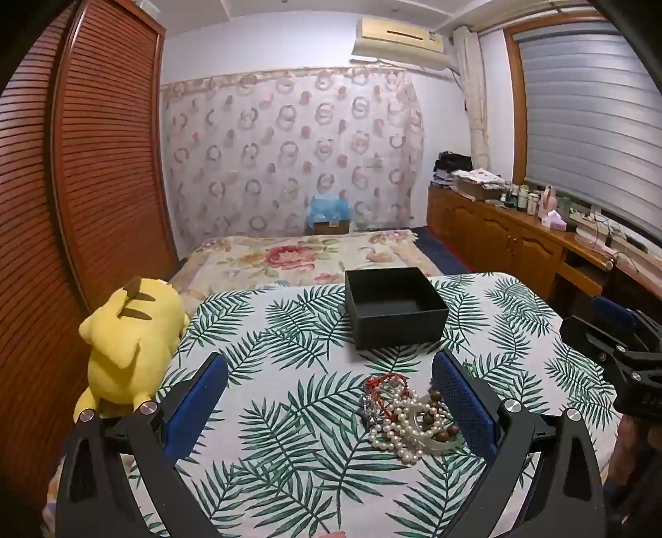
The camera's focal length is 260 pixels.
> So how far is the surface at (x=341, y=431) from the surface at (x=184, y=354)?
Roughly 24.7 centimetres.
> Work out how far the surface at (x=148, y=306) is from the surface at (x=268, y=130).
Roughly 180.9 centimetres in a straight line.
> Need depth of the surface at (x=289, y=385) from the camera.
Approximately 28.1 centimetres.
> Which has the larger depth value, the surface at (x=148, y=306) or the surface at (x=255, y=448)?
The surface at (x=148, y=306), I'd say.
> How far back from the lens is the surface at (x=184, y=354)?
Its depth is about 31.7 centimetres.
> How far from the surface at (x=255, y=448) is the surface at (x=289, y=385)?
9.1 centimetres
